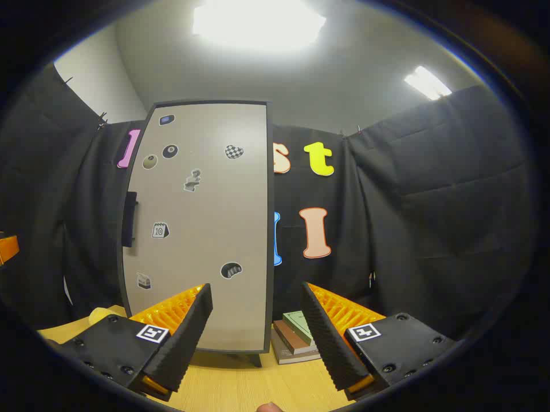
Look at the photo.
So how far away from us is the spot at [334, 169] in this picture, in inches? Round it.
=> approx. 45 in
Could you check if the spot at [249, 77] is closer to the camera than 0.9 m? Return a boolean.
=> false
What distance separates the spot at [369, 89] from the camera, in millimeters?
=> approx. 1650 mm
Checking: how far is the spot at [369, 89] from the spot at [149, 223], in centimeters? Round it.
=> approx. 266 cm
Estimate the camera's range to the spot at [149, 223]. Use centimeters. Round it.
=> approx. 36 cm
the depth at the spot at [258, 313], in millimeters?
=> approx. 356 mm
